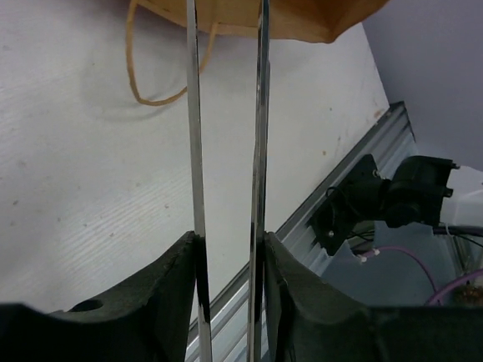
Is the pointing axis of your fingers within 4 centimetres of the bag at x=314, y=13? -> No
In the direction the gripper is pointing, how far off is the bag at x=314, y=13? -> Close to 10.6 inches.
